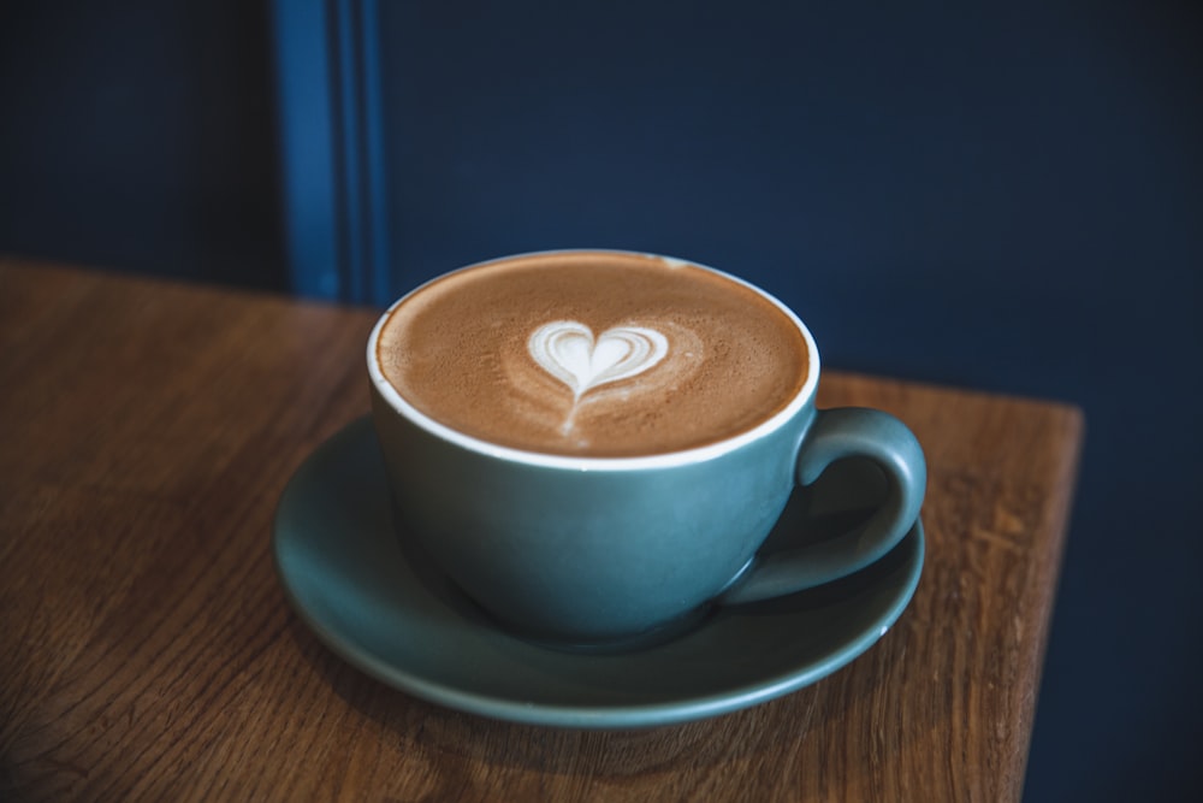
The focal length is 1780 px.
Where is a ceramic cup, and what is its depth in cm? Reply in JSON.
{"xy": [636, 514], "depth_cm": 40.0}
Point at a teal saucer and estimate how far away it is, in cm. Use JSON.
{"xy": [543, 679], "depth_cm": 41.9}
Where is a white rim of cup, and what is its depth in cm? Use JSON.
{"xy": [594, 461], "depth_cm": 39.2}
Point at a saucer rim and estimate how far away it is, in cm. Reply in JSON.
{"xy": [566, 710], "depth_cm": 39.5}
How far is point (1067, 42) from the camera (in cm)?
57.0
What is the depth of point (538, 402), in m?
0.417
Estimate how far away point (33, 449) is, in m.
0.538
